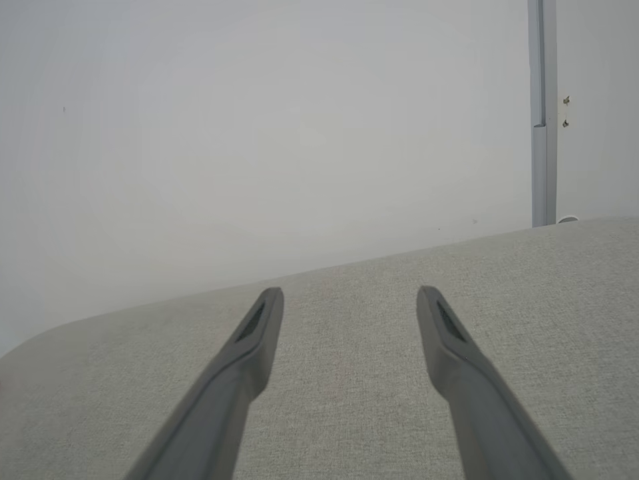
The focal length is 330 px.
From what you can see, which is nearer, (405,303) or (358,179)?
(405,303)

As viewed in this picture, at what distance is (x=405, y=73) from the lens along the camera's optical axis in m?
0.517

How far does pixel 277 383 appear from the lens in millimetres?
300

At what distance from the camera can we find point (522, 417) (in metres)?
0.062

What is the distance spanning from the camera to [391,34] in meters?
0.498

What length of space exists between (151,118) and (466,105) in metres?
0.537

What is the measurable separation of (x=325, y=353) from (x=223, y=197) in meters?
0.415

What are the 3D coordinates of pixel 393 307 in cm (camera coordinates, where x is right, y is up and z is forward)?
(7.8, -7.2, 34.7)

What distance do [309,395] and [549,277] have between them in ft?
0.866

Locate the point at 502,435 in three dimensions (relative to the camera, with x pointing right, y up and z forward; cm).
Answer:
(3.5, -3.8, 6.1)

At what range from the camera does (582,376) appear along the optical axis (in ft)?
0.721

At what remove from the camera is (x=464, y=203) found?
0.586 metres

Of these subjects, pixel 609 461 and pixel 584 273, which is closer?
pixel 609 461

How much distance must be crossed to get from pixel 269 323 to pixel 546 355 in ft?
0.819

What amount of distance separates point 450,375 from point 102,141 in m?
0.716

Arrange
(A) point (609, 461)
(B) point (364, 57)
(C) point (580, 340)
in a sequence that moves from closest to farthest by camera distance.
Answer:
1. (A) point (609, 461)
2. (C) point (580, 340)
3. (B) point (364, 57)

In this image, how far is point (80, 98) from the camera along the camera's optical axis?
586mm

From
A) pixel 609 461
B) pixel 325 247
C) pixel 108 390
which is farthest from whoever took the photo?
pixel 325 247

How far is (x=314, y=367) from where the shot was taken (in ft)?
0.998

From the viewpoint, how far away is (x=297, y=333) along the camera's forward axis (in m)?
0.354

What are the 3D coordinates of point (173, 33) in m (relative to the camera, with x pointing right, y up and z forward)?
(-0.232, 0.327, 0.530)

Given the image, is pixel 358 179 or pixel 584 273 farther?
pixel 358 179

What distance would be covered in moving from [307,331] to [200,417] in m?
0.290
